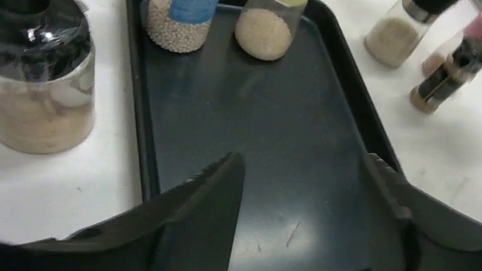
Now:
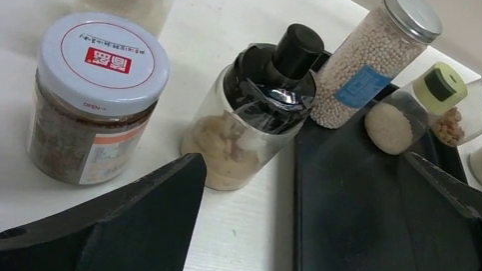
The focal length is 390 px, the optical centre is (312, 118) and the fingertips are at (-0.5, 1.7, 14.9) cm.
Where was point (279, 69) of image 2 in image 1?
[9, 8]
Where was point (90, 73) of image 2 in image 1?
out of view
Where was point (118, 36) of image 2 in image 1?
out of view
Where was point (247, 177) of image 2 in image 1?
[78, 131]
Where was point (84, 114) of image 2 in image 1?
out of view
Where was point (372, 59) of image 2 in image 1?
out of view
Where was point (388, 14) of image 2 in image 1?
out of view
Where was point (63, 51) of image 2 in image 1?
out of view
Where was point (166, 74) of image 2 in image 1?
out of view
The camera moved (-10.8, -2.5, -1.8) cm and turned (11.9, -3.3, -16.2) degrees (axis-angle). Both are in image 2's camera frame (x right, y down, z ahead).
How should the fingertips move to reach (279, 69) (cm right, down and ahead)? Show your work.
Match in image 1: (9, 8)
Lens distortion: small
Without the rotation = (9, 8) rotated by (-11.9, 3.3, 16.2) degrees = (86, 24)
Parallax in x = 86 - 279 = -193 px
Pixels from centre = 86 - 312 = -226 px
Depth = (focal length * move right - pixels from centre * move ahead) / parallax = (390 * (-10.8) - (-226) * (-1.8)) / (-193) = (-4212 - 406.8) / (-193) = -4618.8 / (-193) = 23.9 cm
Right of the camera = (x - centre x) * depth / focal length = (279 - 312) * 23.9 / 390 = -2.0 cm
Down from the camera = (y - centre y) * depth / focal length = (69 - 118) * 23.9 / 390 = -3.0 cm
From the fingertips = (right, down, depth) - fingertips = (-2.0, -3.0, 23.9) - (-0.5, 1.7, 14.9) = (-1.5, -4.7, 9.0) cm
Between the fingers? no
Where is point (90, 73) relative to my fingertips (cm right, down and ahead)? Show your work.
Match in image 1: out of view, so can't triangulate
Depth by eye ~ 18.8 cm
Right of the camera = (x - centre x) * depth / focal length = (90 - 312) * 18.8 / 390 = -10.7 cm
Down from the camera = (y - centre y) * depth / focal length = (73 - 118) * 18.8 / 390 = -2.2 cm
From the fingertips = (right, down, depth) - fingertips = (-10.7, -2.2, 18.8) - (-0.5, 1.7, 14.9) = (-10.2, -3.9, 3.9) cm
Between the fingers? no
